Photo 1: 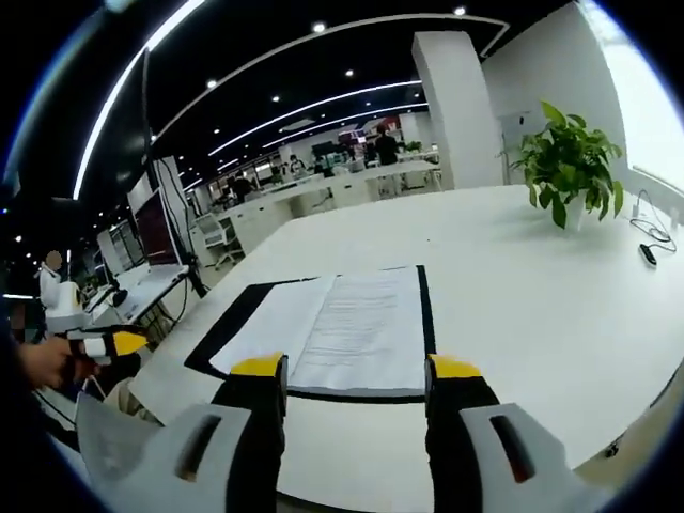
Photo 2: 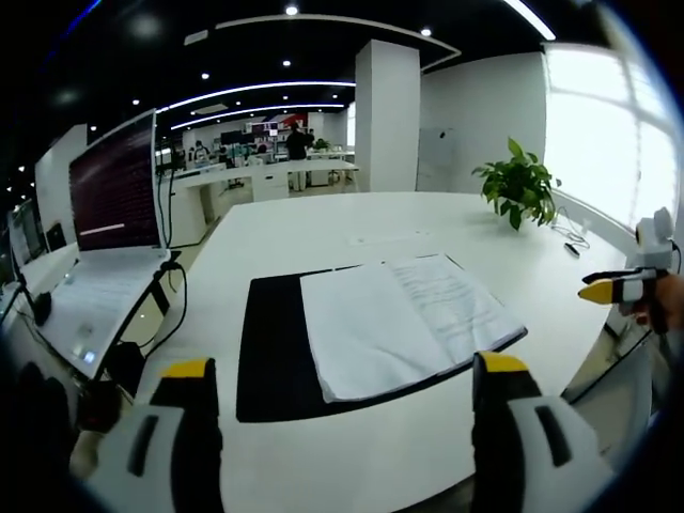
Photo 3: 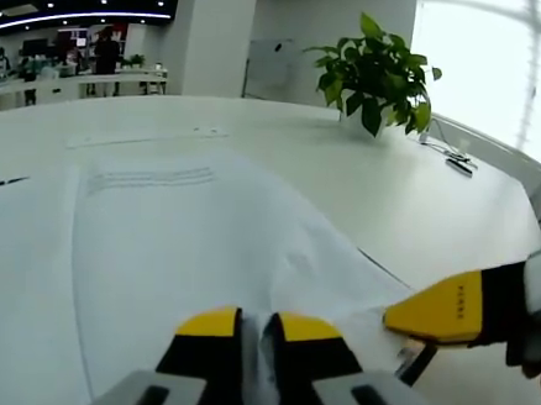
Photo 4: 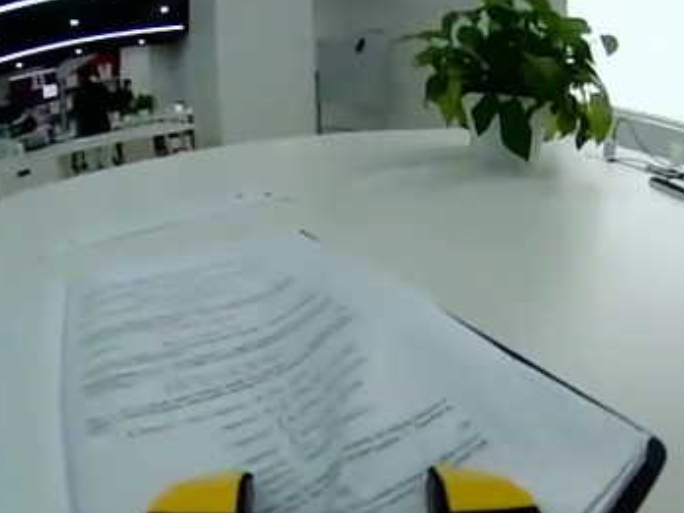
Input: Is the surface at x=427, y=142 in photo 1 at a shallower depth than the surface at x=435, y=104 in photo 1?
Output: nope
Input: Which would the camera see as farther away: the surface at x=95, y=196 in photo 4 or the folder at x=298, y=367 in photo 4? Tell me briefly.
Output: The surface at x=95, y=196 in photo 4 is the more distant one.
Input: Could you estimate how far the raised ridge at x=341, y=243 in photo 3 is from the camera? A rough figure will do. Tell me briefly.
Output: Roughly 0.2 m.
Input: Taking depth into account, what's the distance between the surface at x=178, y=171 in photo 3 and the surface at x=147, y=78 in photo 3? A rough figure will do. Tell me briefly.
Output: Approximately 2.3 m.
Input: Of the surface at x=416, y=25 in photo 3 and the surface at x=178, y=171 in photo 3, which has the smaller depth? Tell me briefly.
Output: That would be the surface at x=178, y=171 in photo 3.
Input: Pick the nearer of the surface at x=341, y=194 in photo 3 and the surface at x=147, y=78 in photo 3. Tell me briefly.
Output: The surface at x=341, y=194 in photo 3 is closer.
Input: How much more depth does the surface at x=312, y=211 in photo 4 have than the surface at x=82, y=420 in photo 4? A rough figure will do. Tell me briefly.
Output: My estimate is 0.3 m.
